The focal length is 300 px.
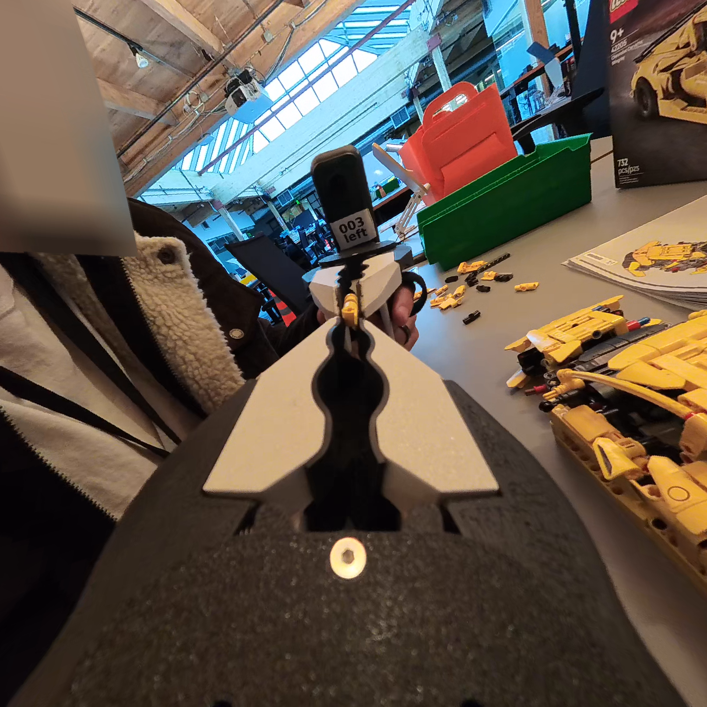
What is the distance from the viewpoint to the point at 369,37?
4.962 m

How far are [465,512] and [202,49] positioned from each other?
219.99 inches

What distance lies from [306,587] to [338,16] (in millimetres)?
5814

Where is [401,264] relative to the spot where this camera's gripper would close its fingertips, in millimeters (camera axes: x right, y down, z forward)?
(34, -47, 57)

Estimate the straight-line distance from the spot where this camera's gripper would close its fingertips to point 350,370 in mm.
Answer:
218

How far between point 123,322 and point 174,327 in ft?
0.115

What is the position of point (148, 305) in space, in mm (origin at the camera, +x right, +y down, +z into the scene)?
(-163, -38, 236)

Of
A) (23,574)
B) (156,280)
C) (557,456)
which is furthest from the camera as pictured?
(156,280)

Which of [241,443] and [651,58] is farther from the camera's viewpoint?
[651,58]

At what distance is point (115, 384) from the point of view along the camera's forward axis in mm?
231

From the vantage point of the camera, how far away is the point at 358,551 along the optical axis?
0.169 feet

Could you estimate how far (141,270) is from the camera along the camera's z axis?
24.2cm

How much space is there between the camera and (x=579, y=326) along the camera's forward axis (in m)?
0.233

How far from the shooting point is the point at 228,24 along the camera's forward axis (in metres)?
3.603

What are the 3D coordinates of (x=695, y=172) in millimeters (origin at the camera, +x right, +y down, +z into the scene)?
(441, -233, 382)

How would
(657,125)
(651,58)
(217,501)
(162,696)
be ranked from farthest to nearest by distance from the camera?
(657,125) > (651,58) > (217,501) > (162,696)

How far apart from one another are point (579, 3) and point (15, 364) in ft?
22.408

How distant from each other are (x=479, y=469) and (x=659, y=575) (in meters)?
0.149

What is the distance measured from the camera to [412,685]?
0.038m

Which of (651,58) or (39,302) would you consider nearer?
(39,302)

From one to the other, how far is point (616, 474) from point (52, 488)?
0.291m

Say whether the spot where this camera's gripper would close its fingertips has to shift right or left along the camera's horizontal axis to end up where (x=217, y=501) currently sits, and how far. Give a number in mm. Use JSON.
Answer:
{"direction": "left", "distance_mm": 28}

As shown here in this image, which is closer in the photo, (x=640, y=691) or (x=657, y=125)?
(x=640, y=691)

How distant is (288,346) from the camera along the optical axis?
1.272ft

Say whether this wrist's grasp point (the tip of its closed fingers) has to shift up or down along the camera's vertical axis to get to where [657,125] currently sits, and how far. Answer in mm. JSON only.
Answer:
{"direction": "up", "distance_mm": 290}

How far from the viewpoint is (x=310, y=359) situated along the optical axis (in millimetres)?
104

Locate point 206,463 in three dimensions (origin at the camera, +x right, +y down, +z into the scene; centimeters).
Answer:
(-3.5, 2.6, 6.9)
